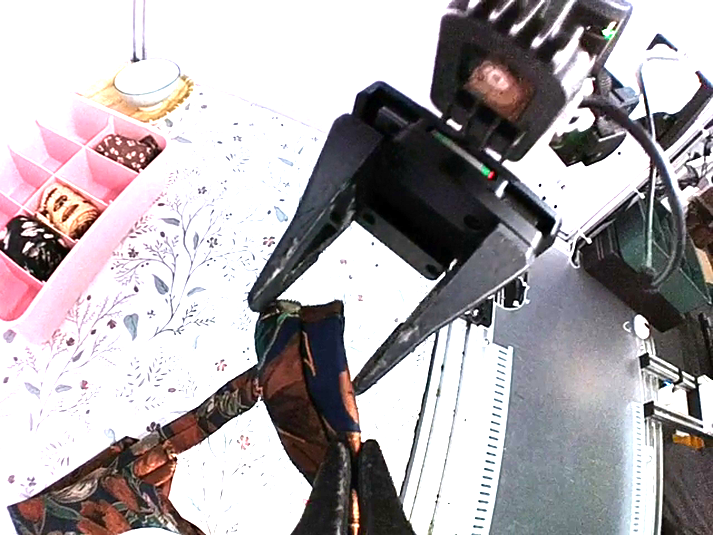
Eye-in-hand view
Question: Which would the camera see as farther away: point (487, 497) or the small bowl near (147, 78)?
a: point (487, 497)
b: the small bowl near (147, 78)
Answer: b: the small bowl near (147, 78)

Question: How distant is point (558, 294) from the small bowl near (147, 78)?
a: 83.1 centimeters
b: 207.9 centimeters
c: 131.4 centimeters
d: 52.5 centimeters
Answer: a: 83.1 centimeters

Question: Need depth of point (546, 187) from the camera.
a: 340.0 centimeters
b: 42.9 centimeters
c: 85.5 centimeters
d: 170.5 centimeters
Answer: b: 42.9 centimeters

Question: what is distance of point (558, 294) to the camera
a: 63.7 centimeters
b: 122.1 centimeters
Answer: a: 63.7 centimeters

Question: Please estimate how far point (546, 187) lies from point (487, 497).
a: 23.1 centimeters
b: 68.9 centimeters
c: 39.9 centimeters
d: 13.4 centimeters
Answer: c: 39.9 centimeters

